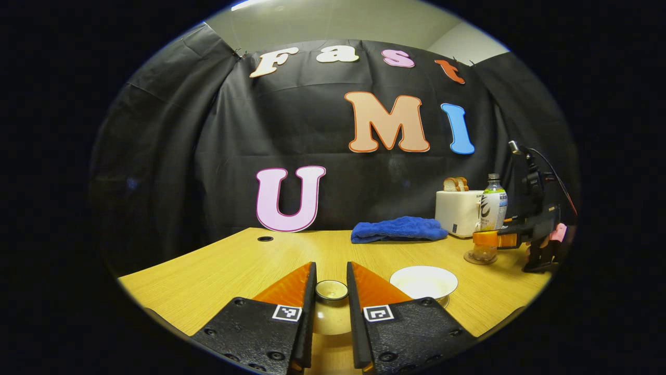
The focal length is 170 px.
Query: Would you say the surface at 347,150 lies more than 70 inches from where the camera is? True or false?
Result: false
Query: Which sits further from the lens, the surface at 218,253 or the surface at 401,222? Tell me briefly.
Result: The more distant is the surface at 401,222.
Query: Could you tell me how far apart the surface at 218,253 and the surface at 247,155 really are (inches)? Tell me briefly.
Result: Best guess: 21.9 inches.
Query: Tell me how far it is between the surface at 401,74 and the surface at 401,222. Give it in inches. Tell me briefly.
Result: It comes to 34.5 inches.
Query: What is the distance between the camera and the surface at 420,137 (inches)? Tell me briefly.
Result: Looks like 26.2 inches.
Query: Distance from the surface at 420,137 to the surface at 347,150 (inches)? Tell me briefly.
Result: About 14.1 inches apart.
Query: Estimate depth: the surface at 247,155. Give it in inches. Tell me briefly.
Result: Its depth is about 28.8 inches.
